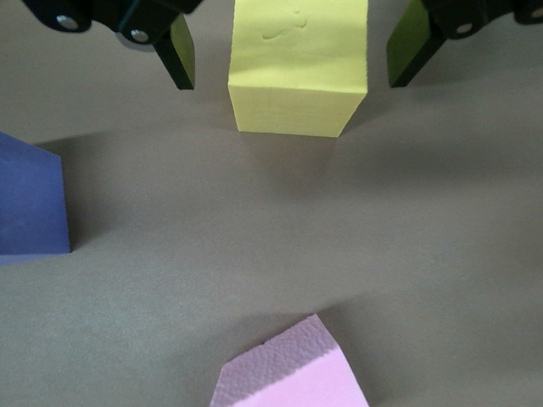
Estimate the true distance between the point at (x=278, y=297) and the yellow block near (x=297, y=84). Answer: 0.117 m
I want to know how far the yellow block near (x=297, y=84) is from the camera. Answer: 0.144 m
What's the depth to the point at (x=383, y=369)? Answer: 0.185 m
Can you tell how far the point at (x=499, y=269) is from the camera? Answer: 0.193 m
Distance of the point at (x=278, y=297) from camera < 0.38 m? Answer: yes
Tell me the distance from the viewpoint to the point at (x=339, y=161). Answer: 0.200 m
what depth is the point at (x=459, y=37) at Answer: 0.107 m
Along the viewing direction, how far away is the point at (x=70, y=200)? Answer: 0.194 m
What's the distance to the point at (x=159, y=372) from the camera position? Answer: 0.184 m
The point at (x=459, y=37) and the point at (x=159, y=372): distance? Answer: 0.210 m
